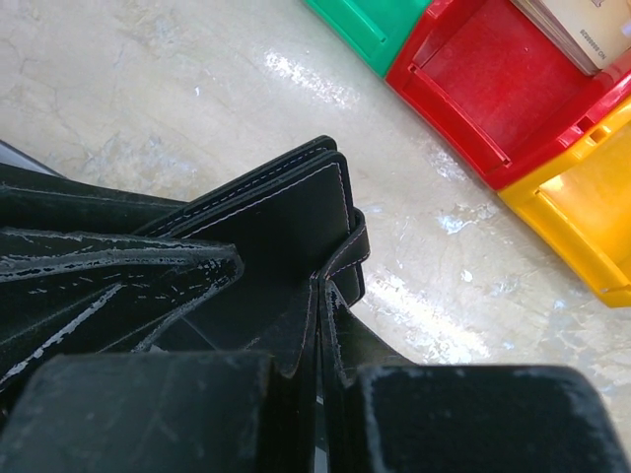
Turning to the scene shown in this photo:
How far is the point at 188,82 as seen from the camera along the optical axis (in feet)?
1.171

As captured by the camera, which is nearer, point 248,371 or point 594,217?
point 248,371

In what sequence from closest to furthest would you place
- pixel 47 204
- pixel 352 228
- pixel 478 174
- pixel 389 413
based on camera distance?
pixel 389 413
pixel 47 204
pixel 352 228
pixel 478 174

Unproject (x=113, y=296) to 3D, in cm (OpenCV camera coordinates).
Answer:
(-5.6, 1.4, 10.4)

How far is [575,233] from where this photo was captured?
0.266 m

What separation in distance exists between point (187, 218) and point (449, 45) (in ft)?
0.893

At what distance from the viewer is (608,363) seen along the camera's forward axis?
1.041ft

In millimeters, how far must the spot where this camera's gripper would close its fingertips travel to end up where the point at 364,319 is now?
218

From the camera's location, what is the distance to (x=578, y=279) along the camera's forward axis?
0.312 m

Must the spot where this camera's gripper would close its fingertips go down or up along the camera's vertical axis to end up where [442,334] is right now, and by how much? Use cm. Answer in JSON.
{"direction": "down", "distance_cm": 6.4}

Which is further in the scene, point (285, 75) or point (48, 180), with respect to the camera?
point (285, 75)

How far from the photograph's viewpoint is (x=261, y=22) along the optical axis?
0.334 m

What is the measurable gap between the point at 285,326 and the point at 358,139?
26.3 cm

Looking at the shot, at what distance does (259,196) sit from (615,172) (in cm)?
29.8

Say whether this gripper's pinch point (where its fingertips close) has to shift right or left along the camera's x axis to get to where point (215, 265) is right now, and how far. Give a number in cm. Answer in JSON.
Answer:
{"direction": "left", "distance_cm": 3.2}

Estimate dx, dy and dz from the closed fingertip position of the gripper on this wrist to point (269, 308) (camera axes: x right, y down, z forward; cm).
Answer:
(-2.1, 0.9, 1.0)

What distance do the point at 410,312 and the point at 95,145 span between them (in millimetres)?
352

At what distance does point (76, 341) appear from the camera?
0.338 feet

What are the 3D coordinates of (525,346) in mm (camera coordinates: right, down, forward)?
(174, 89, 330)

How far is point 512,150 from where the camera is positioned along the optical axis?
303 millimetres

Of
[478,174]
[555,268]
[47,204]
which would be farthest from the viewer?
[555,268]

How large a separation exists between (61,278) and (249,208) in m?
0.053

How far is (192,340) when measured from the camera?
0.494 ft

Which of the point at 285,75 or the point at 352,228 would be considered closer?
the point at 352,228

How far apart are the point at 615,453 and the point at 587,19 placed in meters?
0.325

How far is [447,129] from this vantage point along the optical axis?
281 mm

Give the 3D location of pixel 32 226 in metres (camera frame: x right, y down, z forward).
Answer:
(-0.076, -0.004, 0.101)
